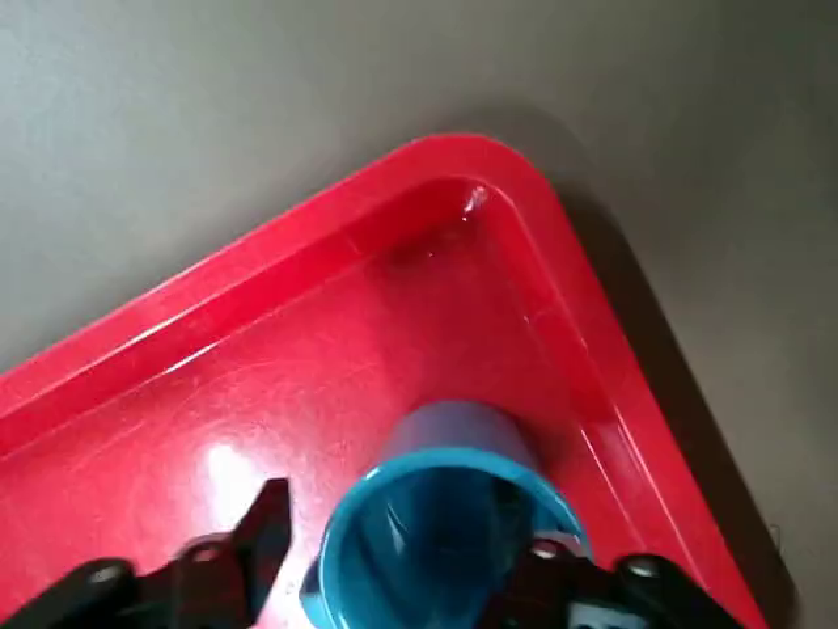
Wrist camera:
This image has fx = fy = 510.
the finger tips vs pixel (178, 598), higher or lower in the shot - higher
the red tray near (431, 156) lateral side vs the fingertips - right
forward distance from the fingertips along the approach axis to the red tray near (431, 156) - 2 centimetres
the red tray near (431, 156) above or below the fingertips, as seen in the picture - above
